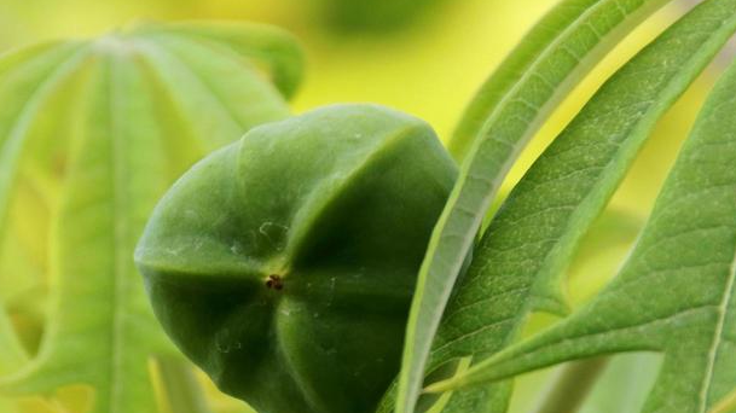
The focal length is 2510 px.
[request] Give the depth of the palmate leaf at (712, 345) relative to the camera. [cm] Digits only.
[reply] 20.6
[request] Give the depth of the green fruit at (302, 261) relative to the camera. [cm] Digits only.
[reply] 23.4
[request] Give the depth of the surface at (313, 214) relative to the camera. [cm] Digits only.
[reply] 23.2
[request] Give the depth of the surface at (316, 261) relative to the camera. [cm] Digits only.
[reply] 23.4
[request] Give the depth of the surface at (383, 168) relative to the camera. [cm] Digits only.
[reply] 23.3
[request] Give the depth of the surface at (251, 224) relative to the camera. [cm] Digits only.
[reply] 23.7
